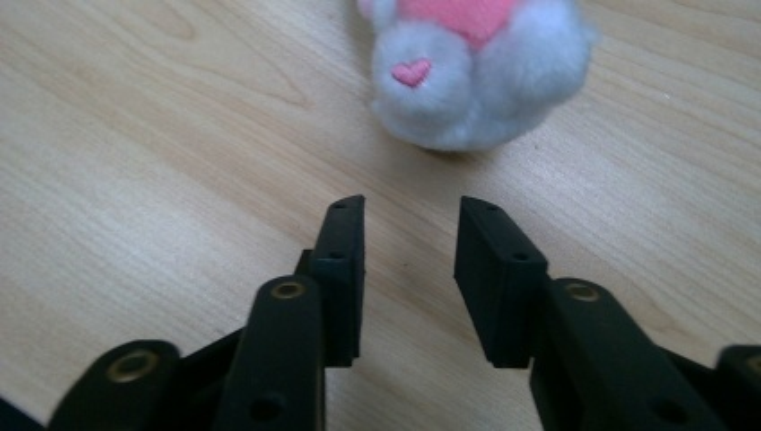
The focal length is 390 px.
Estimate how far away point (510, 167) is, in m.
0.133
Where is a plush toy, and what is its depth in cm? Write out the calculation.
Position in the image: (481, 60)
Edge pixels: (374, 75), (584, 75)
Apparent size = 584 - 374 = 210 px
Actual size: about 4.7 cm
Distance from the camera = focal length * actual size / apparent size = 390 * 4.7 / 210 = 8.7 cm
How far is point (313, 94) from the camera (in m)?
0.136
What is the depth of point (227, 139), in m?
0.134
